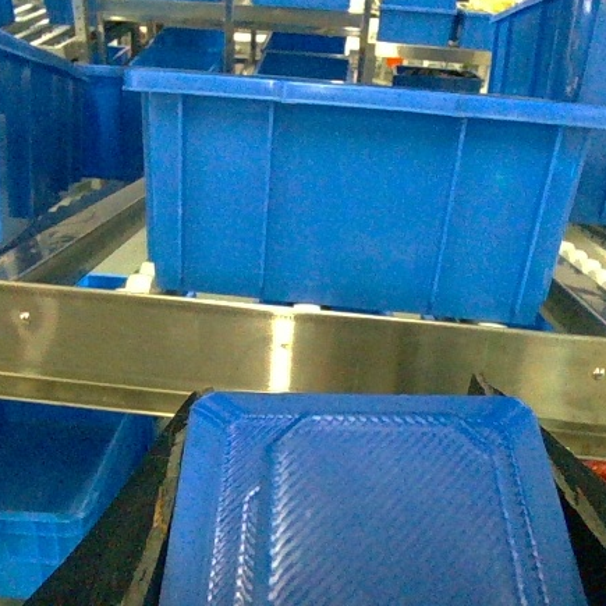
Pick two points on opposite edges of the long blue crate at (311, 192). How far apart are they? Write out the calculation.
Actual size ≈ 30.9 cm
Endpoints: (147, 178), (566, 215)
Size in pixels = √((566 - 147)² + (215 - 178)²) = 421 px
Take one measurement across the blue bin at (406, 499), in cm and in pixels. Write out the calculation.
Actual size ≈ 4.7 cm
Endpoints: (176, 499), (557, 499)
Size in pixels = 557 - 176 = 381 px
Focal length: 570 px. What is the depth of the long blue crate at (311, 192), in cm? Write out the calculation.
Distance from the camera = focal length · actual size / size in pixels = 570 · 30.9 / 421 = 41.8 cm
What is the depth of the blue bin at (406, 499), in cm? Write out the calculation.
Distance from the camera = focal length · actual size / size in pixels = 570 · 4.7 / 381 = 7.0 cm
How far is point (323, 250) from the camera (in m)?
0.43
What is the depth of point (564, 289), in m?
0.47
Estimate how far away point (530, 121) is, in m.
0.38
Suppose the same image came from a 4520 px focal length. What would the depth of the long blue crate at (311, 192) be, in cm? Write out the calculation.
Distance from the camera = focal length · actual size / size in pixels = 4520 · 30.9 / 421 = 331.8 cm
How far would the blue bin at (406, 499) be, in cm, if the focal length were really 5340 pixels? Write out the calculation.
Distance from the camera = focal length · actual size / size in pixels = 5340 · 4.7 / 381 = 65.9 cm
